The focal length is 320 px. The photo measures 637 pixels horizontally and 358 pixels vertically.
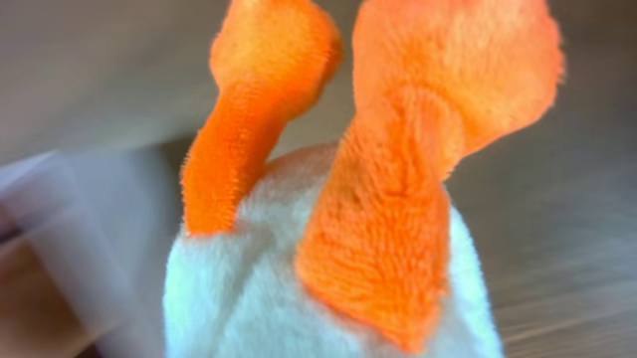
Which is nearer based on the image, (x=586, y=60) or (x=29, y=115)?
(x=586, y=60)

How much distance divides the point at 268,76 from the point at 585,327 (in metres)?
0.268

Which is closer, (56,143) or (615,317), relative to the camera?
(615,317)

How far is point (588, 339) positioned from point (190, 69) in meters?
0.350

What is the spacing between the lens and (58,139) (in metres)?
0.303

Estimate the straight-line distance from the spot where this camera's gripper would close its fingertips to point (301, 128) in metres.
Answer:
0.167

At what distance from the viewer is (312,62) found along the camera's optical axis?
0.079 m

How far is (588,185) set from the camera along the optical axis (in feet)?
0.671

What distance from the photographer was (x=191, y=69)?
0.853ft

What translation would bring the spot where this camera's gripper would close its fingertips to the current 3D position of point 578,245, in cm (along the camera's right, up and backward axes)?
(17.3, -1.0, -11.5)

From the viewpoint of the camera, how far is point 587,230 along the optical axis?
20.8 cm

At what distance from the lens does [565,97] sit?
20.1 centimetres

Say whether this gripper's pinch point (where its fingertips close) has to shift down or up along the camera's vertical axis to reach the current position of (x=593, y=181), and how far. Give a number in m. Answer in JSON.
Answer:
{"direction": "up", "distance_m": 0.032}

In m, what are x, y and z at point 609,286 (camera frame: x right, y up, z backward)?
(0.192, -0.071, -0.209)

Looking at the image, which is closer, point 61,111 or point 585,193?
point 585,193

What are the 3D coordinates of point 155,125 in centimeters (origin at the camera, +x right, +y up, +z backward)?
(-13.7, 4.4, -27.5)

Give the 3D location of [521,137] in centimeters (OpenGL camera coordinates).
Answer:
(13.5, 2.6, -21.0)

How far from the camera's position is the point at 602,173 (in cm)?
20.2

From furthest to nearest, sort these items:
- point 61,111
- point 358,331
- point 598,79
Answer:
point 61,111, point 598,79, point 358,331

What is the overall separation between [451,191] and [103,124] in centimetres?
29.8

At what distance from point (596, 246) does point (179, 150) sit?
312 millimetres

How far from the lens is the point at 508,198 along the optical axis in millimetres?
217

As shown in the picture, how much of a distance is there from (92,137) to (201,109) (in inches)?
4.61

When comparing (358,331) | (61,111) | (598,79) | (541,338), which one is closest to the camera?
(358,331)

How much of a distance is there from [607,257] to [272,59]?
250 mm

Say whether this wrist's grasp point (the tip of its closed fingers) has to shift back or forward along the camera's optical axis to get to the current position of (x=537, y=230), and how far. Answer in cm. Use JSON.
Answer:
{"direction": "forward", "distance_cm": 12.0}

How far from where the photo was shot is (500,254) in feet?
0.730
